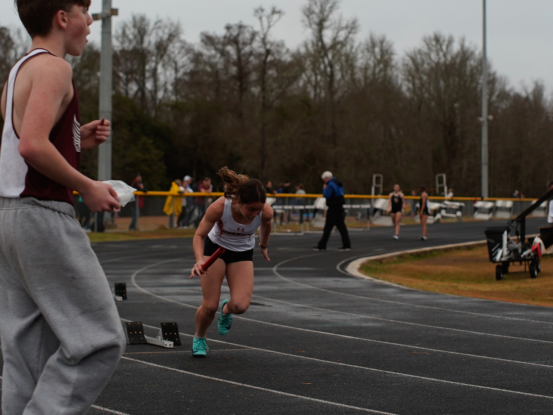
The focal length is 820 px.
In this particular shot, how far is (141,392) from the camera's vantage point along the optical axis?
5.45 m

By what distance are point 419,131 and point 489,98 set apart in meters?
6.71

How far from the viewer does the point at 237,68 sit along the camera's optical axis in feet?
162

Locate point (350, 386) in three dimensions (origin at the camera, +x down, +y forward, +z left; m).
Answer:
(1.23, 5.66, -0.51)

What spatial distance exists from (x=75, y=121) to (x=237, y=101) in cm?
4780

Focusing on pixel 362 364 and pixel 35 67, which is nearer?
pixel 35 67

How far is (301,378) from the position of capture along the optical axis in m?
5.93

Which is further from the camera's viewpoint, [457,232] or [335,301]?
[457,232]

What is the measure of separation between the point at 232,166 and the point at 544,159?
2314cm

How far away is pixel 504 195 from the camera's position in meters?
58.9

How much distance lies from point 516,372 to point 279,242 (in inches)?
716

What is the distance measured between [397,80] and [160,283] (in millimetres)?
44294

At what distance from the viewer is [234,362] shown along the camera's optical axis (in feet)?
21.6

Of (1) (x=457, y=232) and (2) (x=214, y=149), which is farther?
(2) (x=214, y=149)

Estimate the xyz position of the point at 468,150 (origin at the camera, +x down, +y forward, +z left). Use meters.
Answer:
(-3.93, 56.65, -13.30)

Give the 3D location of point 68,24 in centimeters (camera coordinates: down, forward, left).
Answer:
(-67, 303, 76)

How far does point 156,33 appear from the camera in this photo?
5460cm

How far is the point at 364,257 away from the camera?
1906cm

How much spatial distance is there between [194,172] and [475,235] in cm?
2884

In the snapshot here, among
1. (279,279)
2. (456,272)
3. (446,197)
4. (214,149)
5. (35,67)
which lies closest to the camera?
(35,67)

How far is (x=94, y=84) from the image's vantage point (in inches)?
1925

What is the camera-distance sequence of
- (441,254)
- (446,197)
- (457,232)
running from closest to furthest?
1. (441,254)
2. (457,232)
3. (446,197)

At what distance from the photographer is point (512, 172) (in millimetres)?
58726
